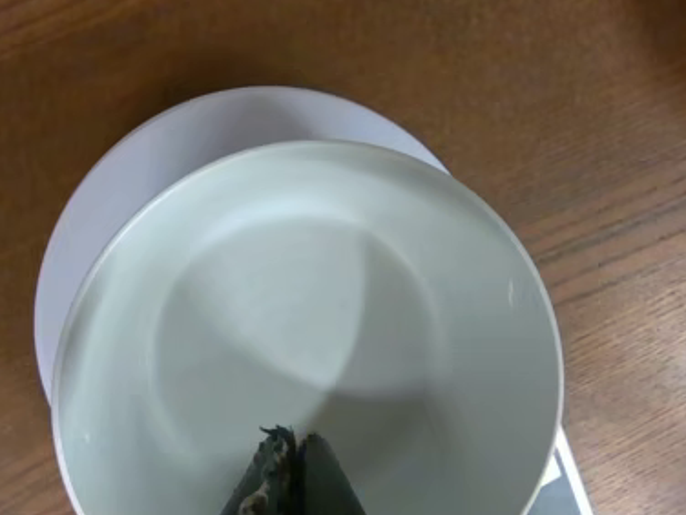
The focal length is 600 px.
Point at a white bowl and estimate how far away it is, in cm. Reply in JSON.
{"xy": [312, 298], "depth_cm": 18.2}
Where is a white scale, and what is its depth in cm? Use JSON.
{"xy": [227, 121], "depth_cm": 17.7}
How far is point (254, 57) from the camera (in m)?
0.214
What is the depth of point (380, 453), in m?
0.184
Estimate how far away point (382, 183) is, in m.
0.156
